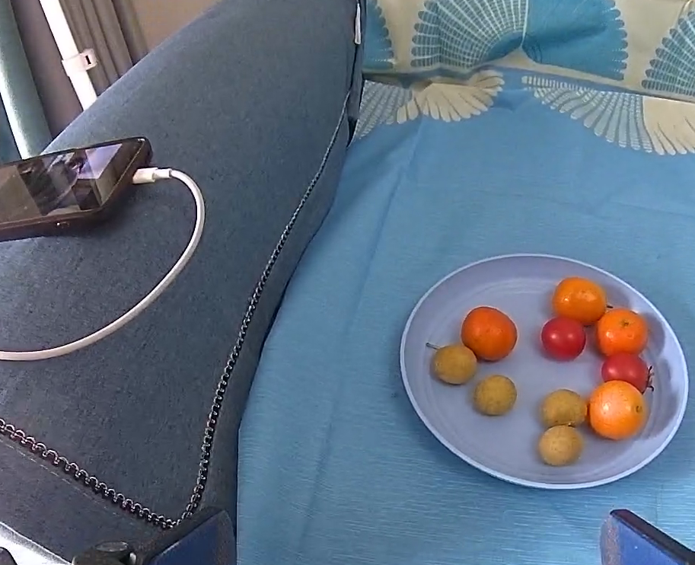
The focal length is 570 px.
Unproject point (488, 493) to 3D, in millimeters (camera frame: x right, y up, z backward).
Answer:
(81, -122, -306)

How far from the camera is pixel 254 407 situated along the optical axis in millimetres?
343

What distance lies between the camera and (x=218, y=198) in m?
0.366

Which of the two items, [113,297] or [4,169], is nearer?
[113,297]

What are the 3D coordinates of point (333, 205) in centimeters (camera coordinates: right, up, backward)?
(-1.4, 7.2, -53.1)

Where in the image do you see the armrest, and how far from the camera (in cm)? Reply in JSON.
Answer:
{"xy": [189, 357], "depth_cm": 31.8}

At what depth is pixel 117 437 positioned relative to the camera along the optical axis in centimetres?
25.3

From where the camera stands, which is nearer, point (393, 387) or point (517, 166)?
point (393, 387)

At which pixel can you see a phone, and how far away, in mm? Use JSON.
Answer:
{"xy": [45, 193], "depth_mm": 304}

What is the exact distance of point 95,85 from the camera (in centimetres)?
73.3

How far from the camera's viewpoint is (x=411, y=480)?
1.048 ft

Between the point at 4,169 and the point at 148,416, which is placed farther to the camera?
the point at 4,169

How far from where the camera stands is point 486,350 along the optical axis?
0.361 metres

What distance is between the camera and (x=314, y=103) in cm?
51.4

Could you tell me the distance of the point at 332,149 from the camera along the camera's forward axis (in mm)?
551

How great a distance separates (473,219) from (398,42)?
28.0cm

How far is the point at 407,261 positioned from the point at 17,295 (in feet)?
0.954

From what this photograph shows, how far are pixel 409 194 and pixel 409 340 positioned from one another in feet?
0.604

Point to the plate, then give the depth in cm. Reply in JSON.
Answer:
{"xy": [665, 417], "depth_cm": 30.8}

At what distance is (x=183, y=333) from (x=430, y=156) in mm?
334
